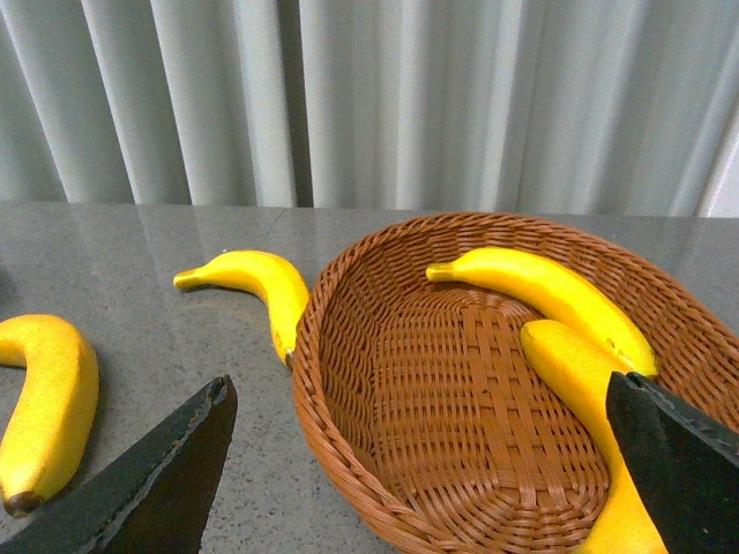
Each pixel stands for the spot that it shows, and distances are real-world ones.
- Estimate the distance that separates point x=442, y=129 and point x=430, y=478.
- 18.8in
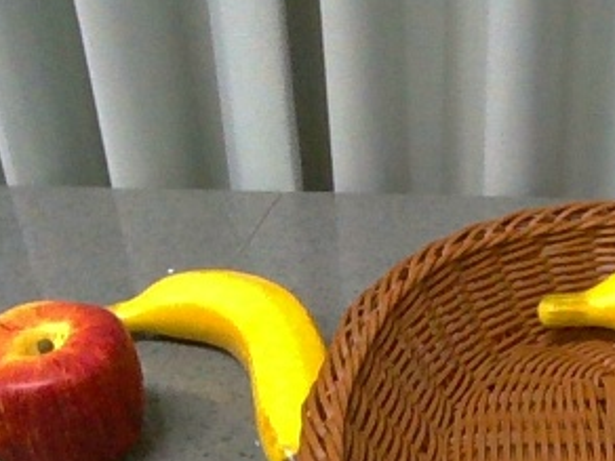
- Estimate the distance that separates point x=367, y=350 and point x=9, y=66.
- 18.6in
